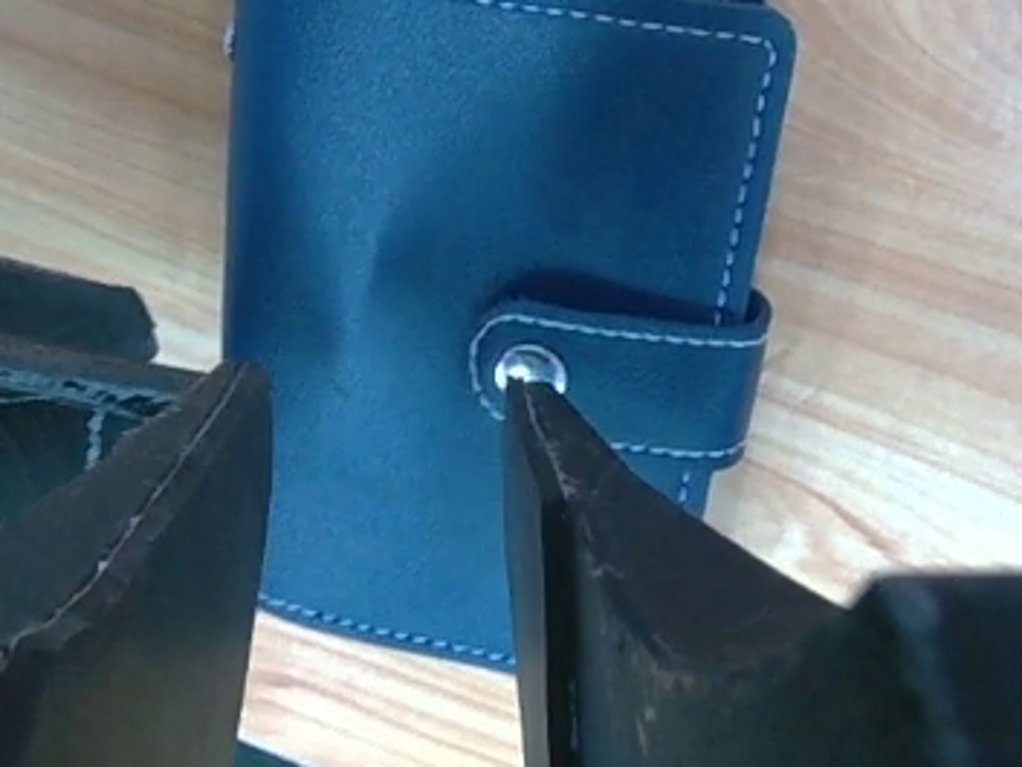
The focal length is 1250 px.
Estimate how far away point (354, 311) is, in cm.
17.6
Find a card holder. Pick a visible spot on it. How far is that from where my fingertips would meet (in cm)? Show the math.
Where the fingertips would meet: pixel (380, 398), depth ≈ 14.9 cm
Card holder: pixel (508, 108), depth ≈ 16.0 cm
Forward = object depth - fingertip depth = 16.0 - 14.9 = 1.1 cm
Right of the fingertips ≈ 1.6 cm
Down from the fingertips ≈ -3.6 cm
Straight-line distance = √(forward² + right² + down²) = √(1.1² + 1.6² + (-3.6)²) = 4.1 cm
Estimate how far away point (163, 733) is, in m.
0.10
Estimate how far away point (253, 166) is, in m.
0.18
